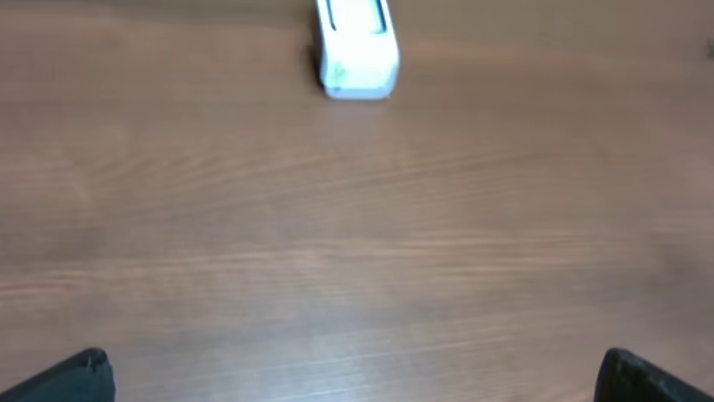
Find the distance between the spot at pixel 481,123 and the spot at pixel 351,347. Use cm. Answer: ~35.4 cm
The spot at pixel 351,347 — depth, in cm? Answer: ~35.9 cm
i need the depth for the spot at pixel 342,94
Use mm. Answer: ~550 mm
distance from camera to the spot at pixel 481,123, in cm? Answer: ~59.0 cm
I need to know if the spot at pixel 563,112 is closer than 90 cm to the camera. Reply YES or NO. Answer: YES
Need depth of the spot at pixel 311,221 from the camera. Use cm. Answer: ~42.9 cm
